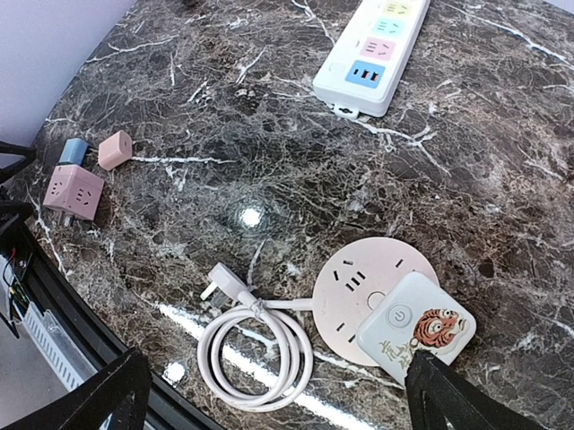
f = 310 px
Query: Suppose a hand passes sideways just in front of the lens, blocking the white plug located at column 220, row 285 later than the white tiger-print adapter located at column 417, row 327. From which side, right or left, did it enter?
Result: right
Query: If someone wrongly assumed the white tiger-print adapter located at column 417, row 327 and the round pink socket located at column 359, row 287 were equally far from the camera, would they overestimate or underestimate how big the white tiger-print adapter located at column 417, row 327 is compared with the round pink socket located at column 359, row 287?
Result: overestimate
Query: Which of the gripper's sides, left or right, faces the white tiger-print adapter located at column 417, row 327 from the wrist camera's view?
Result: right
Query: For a time-of-flight sensor at the lens, would the white plug located at column 220, row 285 or the white tiger-print adapter located at column 417, row 327 return its echo earlier? Answer the white plug located at column 220, row 285 or the white tiger-print adapter located at column 417, row 327.
Result: the white tiger-print adapter
Query: To set a block down between the white plug located at column 220, row 285 and the round pink socket located at column 359, row 287 in the image, which side of the white plug located at column 220, row 285 should it go on, left or right?
Result: right
